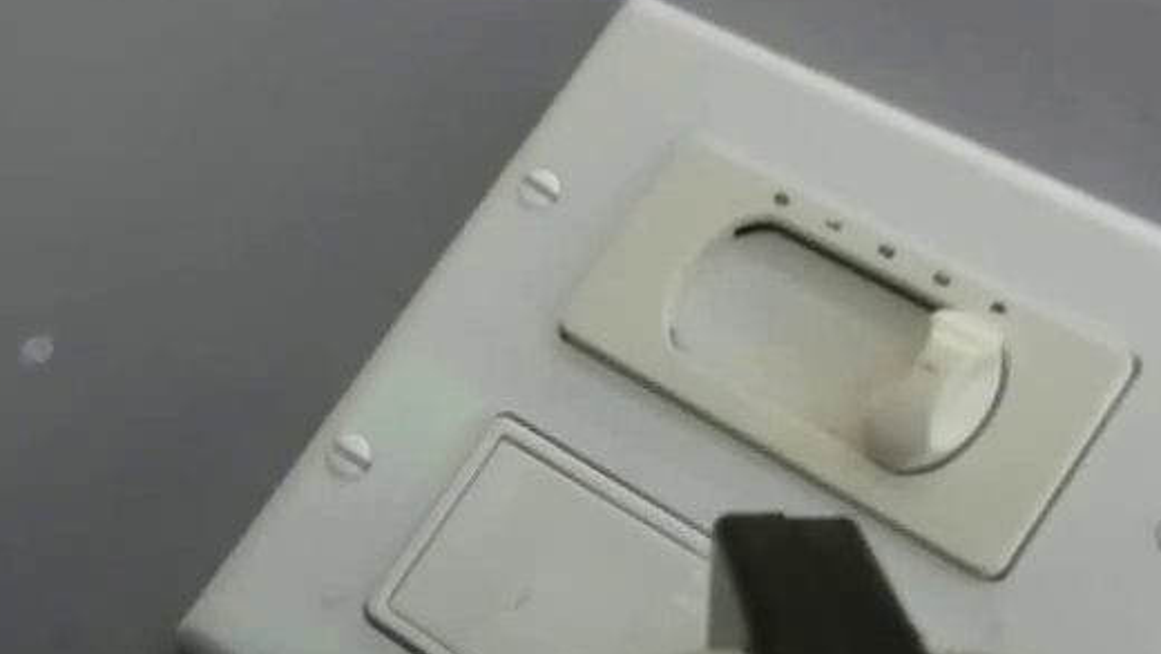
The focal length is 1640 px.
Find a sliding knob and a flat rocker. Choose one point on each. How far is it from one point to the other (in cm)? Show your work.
Sliding knob: at (936, 393), depth ≈ 19.4 cm
Flat rocker: at (539, 576), depth ≈ 20.7 cm
Gap in the image plane ≈ 5.2 cm
Depth gap = 20.7 - 19.4 = 1.3 cm
Distance = √(gap in the image plane² + depth gap²) = √(5.2² + 1.3²) = 5.4 cm
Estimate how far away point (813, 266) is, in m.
0.211
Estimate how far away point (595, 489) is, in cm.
20.9
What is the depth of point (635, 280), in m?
0.216
